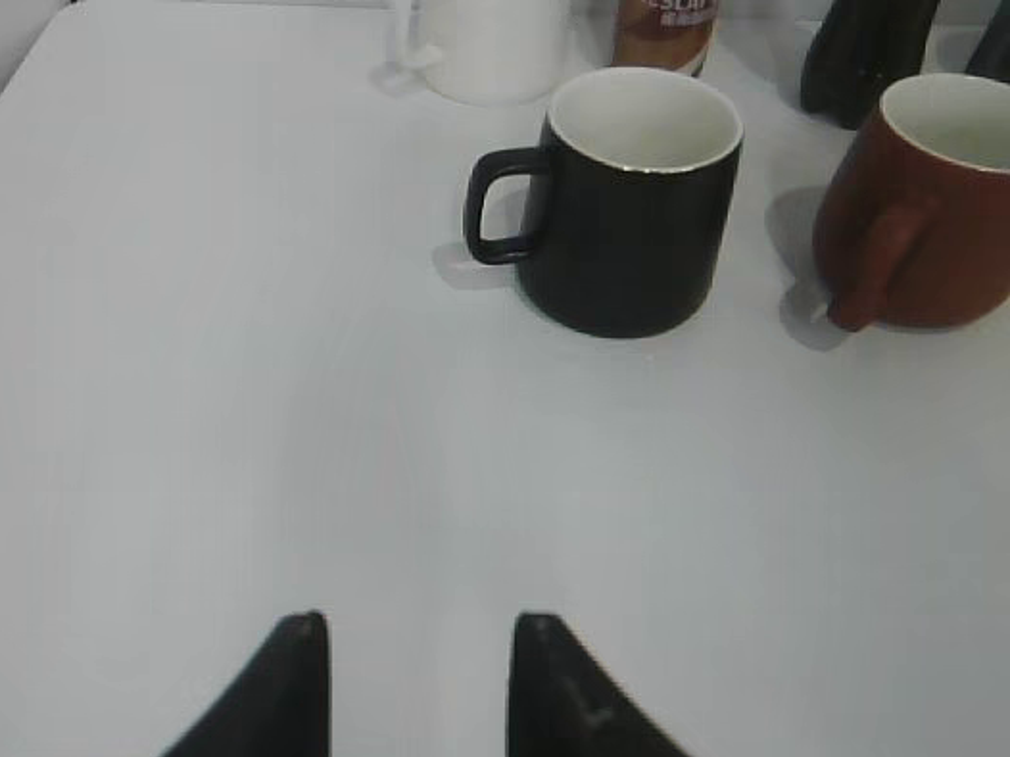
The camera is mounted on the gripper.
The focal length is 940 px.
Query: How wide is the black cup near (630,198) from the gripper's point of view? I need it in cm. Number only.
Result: 10.5
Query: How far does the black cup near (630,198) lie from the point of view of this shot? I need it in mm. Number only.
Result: 376
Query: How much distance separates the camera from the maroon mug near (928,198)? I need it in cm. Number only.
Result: 37.9
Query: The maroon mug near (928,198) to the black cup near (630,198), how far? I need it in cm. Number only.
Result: 11.9
